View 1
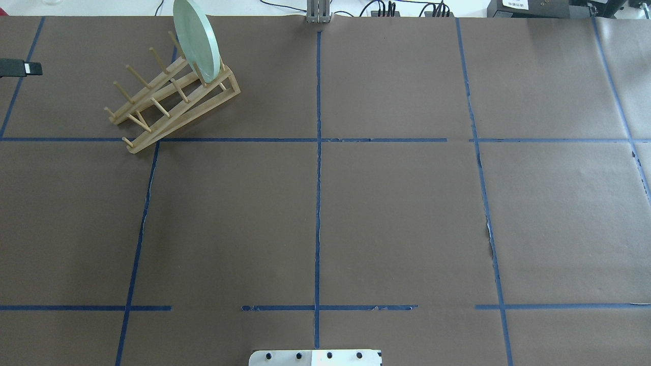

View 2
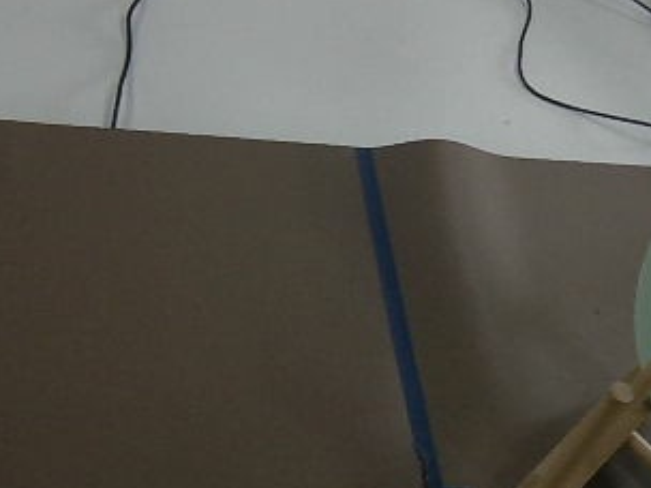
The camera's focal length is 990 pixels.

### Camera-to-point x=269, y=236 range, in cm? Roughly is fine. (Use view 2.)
About 54 cm.

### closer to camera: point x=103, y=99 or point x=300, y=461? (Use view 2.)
Point x=300, y=461.

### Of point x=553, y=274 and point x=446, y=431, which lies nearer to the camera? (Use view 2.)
Point x=446, y=431.

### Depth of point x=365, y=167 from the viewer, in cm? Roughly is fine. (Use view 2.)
About 58 cm.

